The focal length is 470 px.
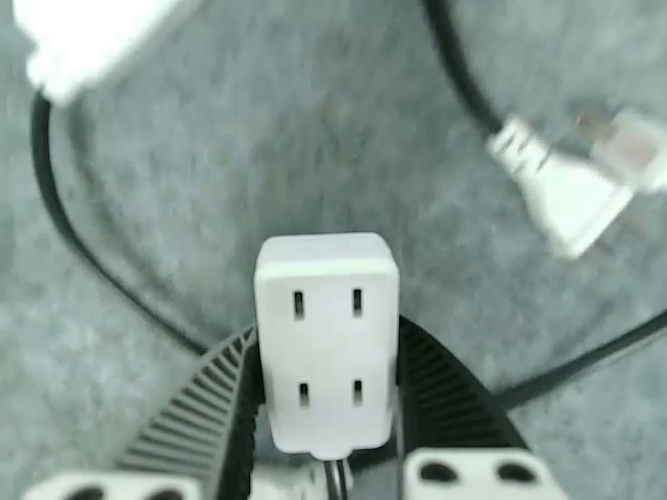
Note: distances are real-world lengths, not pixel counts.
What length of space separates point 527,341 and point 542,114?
6.7 cm

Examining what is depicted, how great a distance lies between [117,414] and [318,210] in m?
0.080

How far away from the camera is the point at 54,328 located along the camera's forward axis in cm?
12.6

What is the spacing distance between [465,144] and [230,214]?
0.221 ft

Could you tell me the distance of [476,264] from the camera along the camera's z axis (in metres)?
0.137

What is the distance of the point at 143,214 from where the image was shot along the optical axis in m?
0.124

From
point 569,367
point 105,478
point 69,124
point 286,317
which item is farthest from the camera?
point 569,367

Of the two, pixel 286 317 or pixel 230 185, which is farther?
pixel 230 185

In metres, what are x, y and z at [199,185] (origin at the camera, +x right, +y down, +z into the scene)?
(-0.035, -0.017, 0.125)

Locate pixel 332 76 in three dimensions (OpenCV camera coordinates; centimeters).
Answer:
(0.0, -4.6, 12.4)

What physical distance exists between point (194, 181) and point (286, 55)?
0.040 meters

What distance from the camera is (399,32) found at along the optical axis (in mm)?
124

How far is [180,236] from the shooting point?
126mm

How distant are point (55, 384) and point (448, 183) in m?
0.121

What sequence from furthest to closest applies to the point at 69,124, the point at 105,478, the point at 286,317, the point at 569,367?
1. the point at 569,367
2. the point at 69,124
3. the point at 286,317
4. the point at 105,478

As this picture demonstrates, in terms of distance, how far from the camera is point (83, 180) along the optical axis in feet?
0.398

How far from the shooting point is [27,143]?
0.388ft

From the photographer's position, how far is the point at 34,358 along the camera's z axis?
0.127m

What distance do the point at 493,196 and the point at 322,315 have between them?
0.067 metres

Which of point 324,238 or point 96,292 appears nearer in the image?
point 324,238

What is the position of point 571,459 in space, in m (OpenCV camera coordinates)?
(0.077, 0.067, 0.152)

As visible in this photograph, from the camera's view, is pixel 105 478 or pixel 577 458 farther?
pixel 577 458

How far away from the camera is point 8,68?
11.5cm
